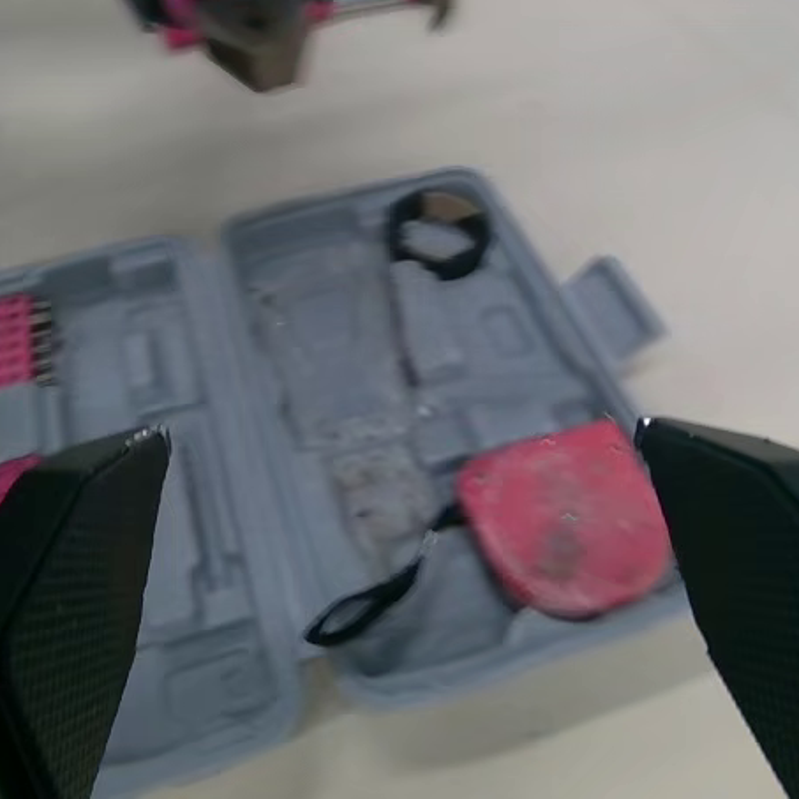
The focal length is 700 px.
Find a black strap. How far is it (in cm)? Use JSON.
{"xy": [410, 209], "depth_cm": 29.6}
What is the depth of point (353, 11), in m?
0.42
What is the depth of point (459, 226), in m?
0.30
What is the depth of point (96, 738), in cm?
7.4
